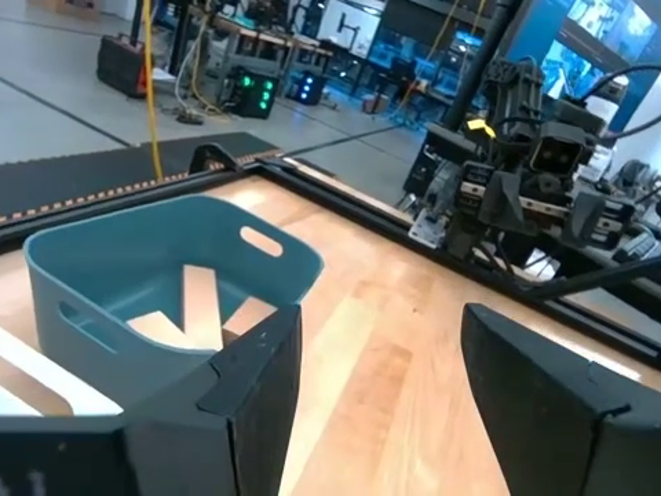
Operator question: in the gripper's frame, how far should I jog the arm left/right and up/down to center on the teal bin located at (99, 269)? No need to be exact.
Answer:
Move the gripper 19 cm to the left and 7 cm down.
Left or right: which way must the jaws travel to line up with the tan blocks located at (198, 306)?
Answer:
Left, that's it.
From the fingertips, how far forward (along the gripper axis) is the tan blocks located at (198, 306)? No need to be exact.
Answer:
Roughly 24 cm.
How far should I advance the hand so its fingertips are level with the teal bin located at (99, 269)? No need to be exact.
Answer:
The teal bin located at (99, 269): 22 cm.
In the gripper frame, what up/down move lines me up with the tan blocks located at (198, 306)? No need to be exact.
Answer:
It's 12 cm down in the gripper's frame.
